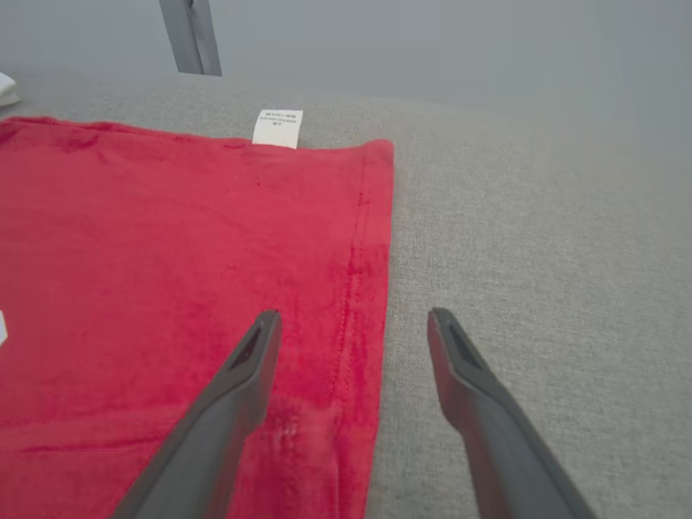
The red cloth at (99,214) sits 6.8 in from the camera.
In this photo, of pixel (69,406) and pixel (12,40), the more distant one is pixel (12,40).
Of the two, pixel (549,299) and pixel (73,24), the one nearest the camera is pixel (549,299).
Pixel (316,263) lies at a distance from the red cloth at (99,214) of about 4.2 in.
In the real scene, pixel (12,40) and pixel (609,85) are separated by 36.9 in, point to point.
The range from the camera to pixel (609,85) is 20.2 in.
